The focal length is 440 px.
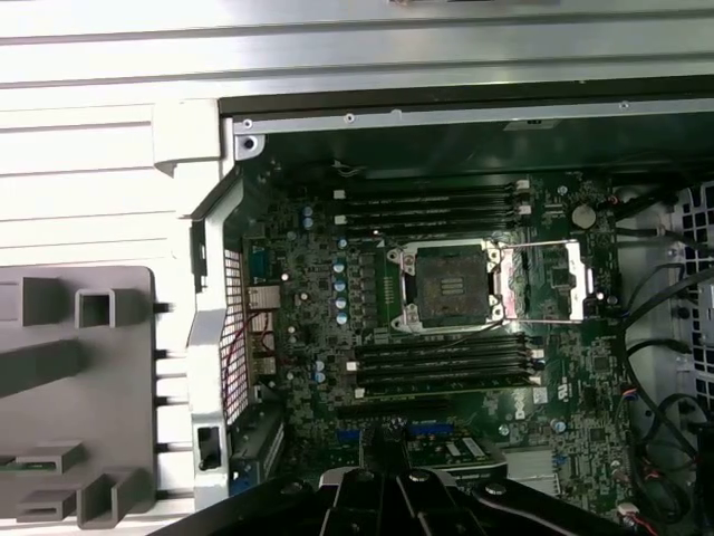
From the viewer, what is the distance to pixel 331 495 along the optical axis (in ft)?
0.368

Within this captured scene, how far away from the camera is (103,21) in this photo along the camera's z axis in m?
0.382

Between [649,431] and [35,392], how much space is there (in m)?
0.517

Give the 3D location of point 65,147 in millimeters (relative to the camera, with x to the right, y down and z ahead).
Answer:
(-252, -110, 380)

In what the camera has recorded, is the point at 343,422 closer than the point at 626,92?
No

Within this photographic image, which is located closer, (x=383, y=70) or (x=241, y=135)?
(x=241, y=135)

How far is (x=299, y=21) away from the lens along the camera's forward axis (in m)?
0.385

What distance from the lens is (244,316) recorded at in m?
0.326

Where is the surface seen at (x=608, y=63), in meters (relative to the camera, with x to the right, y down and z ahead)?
(0.225, -0.187, 0.388)

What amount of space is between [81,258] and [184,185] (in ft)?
0.740

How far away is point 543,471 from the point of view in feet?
1.171

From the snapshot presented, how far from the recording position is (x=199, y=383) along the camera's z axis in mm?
209

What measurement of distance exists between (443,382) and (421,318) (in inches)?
2.17

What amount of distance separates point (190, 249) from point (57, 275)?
0.225 metres

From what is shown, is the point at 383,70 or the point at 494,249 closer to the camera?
the point at 494,249

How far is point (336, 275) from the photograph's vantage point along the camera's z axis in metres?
0.362

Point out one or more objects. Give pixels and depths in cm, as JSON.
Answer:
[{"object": "socket", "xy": [453, 285], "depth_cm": 36.2}]

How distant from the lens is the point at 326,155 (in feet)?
0.957
